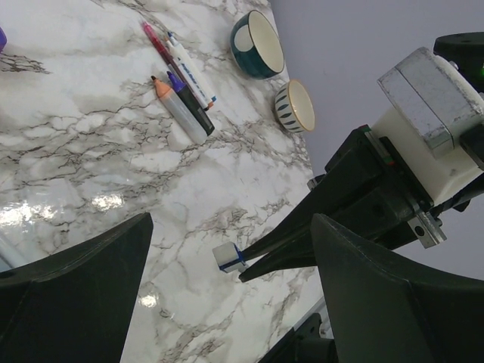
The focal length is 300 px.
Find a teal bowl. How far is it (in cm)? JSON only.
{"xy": [255, 48], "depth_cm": 48.2}
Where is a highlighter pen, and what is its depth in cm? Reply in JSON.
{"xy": [180, 88], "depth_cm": 38.6}
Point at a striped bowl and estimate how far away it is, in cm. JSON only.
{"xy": [295, 111], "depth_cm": 57.8}
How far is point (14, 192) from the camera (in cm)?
23.1
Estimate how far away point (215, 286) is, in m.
0.379
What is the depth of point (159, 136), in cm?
36.1
